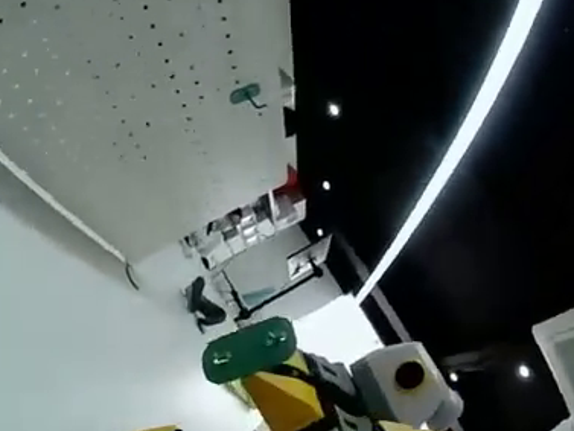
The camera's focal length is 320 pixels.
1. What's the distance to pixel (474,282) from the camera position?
Approximately 2.939 m.
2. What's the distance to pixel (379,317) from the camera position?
Approximately 5.228 m.
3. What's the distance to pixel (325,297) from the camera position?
Approximately 5.569 m.
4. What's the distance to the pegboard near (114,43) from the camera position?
Approximately 0.273 m.
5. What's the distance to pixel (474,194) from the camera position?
Approximately 2.502 m.
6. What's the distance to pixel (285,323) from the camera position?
Approximately 0.132 m.
